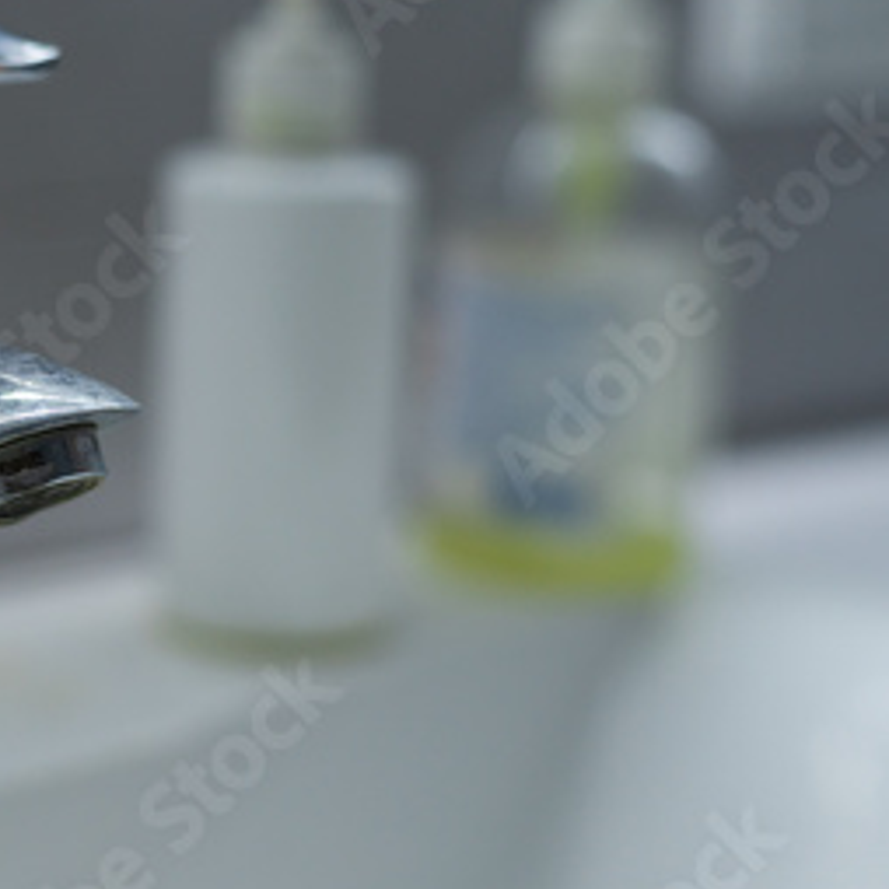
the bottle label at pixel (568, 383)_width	6.5 centimetres
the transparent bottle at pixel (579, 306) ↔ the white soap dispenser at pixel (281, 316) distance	9.1 centimetres
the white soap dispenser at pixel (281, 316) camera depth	79.4 centimetres
